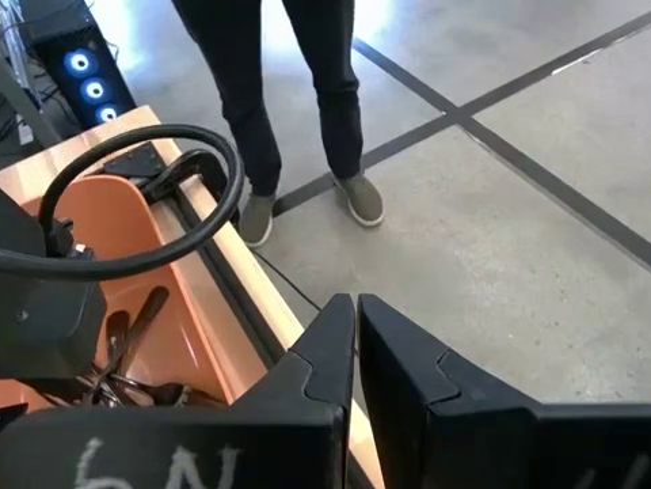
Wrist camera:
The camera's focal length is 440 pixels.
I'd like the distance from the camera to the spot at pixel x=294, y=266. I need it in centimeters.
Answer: 144.7 cm
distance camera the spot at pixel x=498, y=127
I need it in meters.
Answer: 1.756 m
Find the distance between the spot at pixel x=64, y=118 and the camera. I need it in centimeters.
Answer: 181.5 cm
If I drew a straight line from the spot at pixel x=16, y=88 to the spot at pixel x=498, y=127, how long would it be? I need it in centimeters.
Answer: 165.1 cm
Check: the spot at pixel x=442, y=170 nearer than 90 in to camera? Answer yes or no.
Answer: yes
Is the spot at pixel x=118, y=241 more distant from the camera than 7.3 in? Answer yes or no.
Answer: yes
